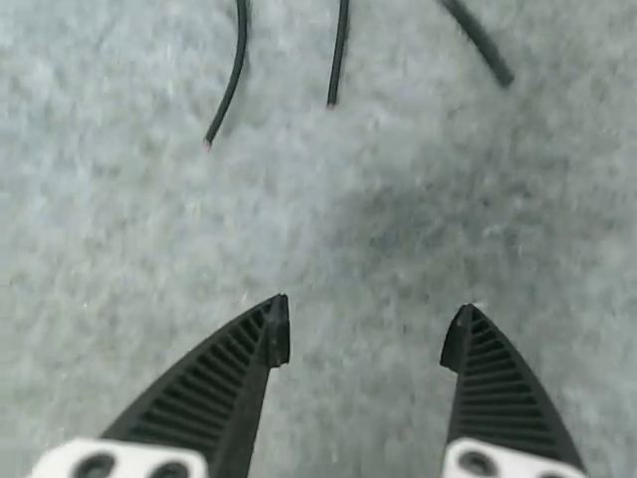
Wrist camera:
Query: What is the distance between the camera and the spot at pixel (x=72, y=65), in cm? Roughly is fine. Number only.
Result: 18
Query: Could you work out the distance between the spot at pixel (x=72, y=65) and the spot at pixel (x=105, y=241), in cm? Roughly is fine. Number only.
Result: 7
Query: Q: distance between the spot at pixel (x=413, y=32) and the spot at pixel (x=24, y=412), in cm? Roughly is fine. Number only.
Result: 22
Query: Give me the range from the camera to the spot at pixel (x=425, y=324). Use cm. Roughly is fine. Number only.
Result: 18
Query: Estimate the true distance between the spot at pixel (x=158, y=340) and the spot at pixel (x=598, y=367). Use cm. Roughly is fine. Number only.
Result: 17
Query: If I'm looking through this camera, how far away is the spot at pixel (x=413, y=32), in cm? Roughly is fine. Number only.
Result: 18
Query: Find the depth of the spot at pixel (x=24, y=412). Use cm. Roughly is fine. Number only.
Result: 19
